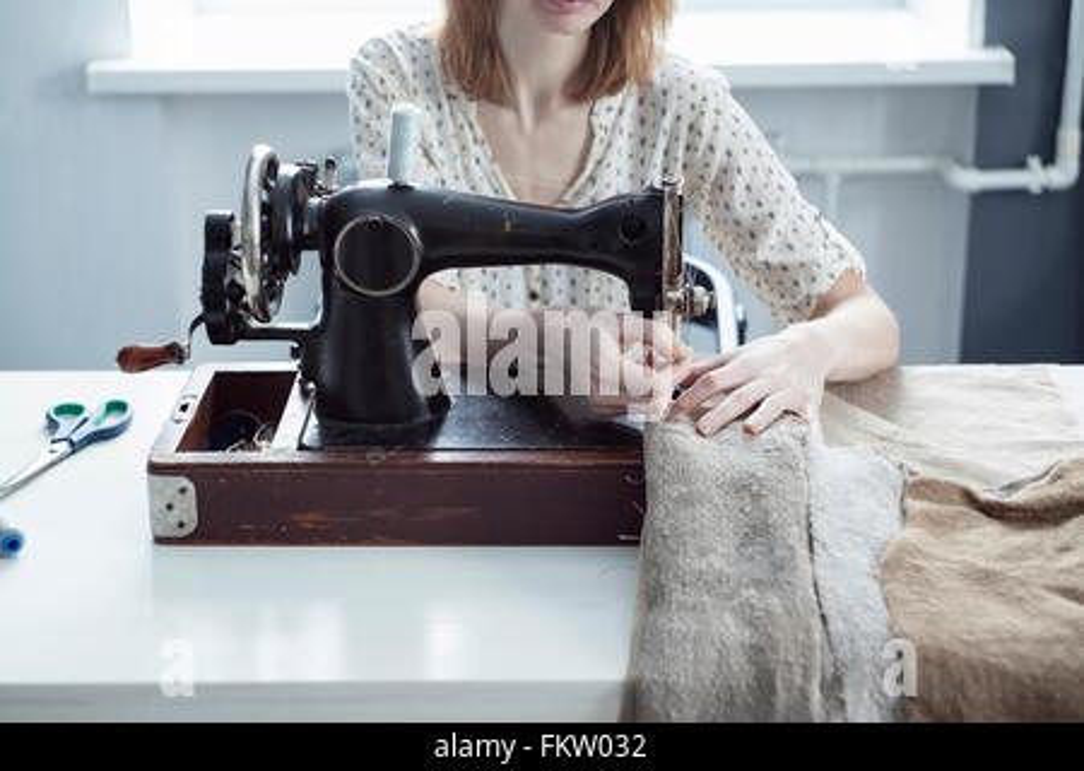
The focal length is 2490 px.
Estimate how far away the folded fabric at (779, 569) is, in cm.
209.5
